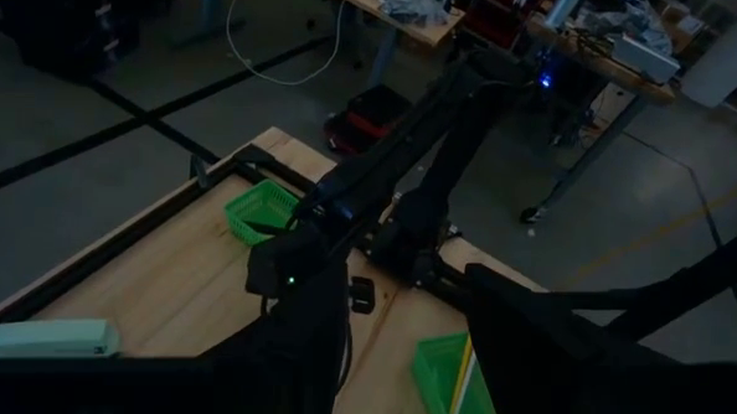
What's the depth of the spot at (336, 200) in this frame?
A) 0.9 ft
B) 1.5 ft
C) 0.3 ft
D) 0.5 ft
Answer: B)
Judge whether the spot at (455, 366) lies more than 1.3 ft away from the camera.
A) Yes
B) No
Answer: A)
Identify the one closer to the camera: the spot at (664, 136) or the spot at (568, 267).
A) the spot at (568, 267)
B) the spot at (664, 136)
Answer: A)
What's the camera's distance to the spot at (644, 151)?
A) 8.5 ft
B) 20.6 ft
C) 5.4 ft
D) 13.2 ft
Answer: D)
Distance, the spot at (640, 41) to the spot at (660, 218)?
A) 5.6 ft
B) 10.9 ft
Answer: A)
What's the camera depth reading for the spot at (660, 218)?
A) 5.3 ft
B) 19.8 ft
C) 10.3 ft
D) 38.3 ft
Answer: C)
